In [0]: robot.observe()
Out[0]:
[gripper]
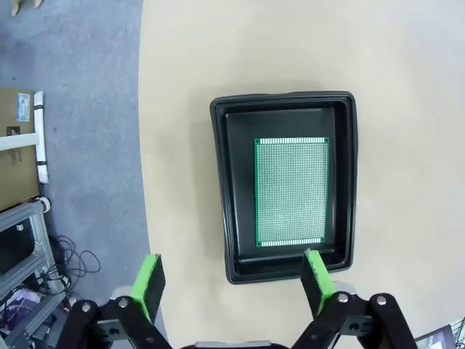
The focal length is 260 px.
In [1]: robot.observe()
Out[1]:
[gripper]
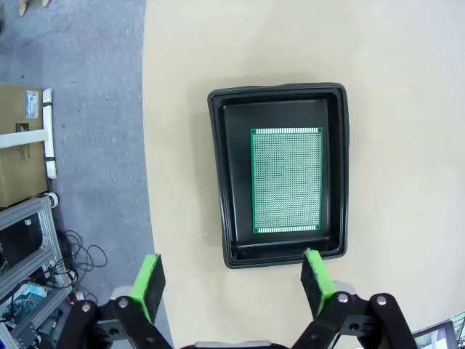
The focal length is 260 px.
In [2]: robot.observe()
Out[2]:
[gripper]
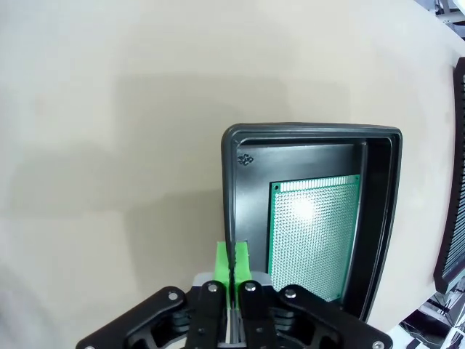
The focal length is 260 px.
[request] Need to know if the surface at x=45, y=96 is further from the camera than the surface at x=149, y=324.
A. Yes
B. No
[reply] A.
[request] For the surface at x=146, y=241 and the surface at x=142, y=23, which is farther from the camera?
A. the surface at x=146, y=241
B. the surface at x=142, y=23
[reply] A.
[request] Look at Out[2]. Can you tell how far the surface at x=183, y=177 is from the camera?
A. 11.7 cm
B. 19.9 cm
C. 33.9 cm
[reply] B.
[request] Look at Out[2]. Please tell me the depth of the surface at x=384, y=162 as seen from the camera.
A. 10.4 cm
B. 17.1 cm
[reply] B.
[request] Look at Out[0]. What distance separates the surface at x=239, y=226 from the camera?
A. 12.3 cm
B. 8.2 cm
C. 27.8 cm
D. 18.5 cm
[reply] C.
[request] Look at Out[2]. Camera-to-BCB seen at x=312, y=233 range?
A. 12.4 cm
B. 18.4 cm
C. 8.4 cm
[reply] B.
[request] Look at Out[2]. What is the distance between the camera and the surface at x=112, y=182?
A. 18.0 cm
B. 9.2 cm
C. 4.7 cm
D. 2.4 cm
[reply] A.
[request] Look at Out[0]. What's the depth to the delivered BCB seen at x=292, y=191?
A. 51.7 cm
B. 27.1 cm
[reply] B.
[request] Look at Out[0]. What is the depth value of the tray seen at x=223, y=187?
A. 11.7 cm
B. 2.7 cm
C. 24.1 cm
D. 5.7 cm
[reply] C.
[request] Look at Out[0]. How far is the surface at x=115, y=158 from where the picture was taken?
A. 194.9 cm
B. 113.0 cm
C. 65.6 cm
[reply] B.
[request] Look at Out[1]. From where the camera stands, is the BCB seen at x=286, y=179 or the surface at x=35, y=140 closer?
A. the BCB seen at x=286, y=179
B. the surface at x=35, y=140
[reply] A.
